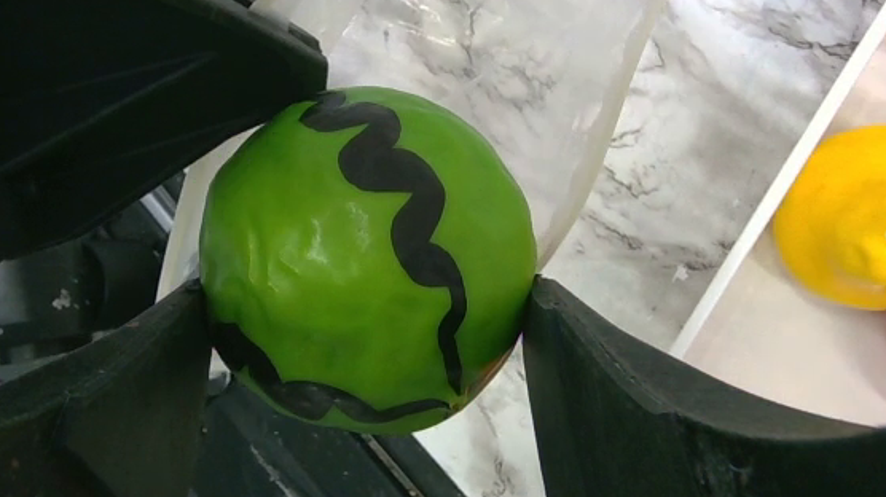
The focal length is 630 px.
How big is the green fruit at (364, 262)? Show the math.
Real size ≈ 6.9 cm
Edges: (332, 424), (399, 93)
Apparent size = √((399 - 332)² + (424 - 93)²) = 338 px
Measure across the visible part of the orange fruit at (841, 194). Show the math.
Real size ≈ 7.0 cm
Edges: (841, 134), (841, 303)
Apparent size = 303 - 134 = 169 px
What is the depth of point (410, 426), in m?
0.13
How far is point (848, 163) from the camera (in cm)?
24.6
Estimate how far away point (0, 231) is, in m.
0.11
